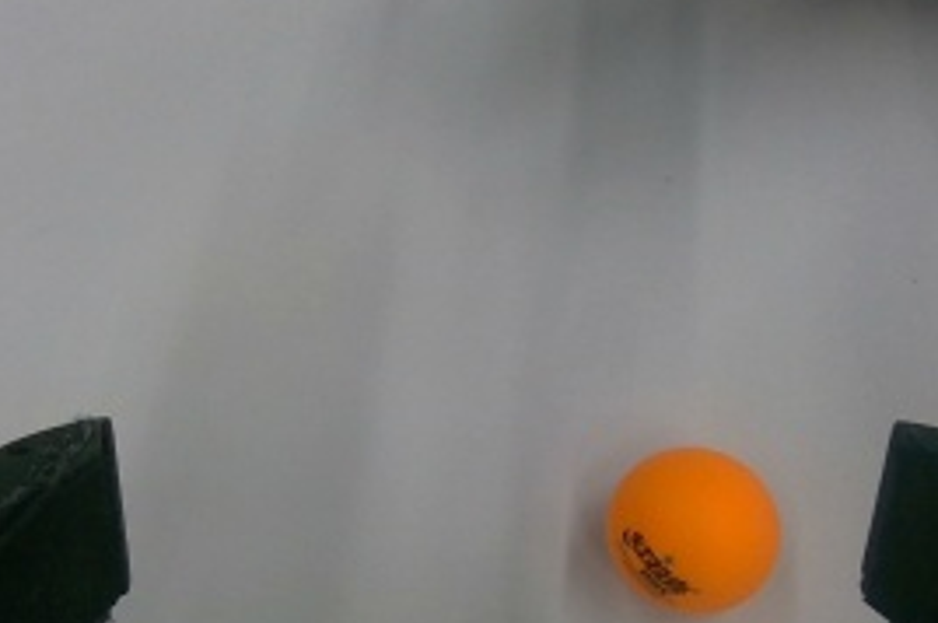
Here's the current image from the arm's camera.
What would you say the width of the orange ball at (x=694, y=530) is?
[A] 40 millimeters
[B] 78 millimeters
[A] 40 millimeters
From the camera, how far is the orange ball at (x=694, y=530)?
[A] 171 millimeters
[B] 326 millimeters
[C] 89 millimeters
[D] 622 millimeters
[A] 171 millimeters
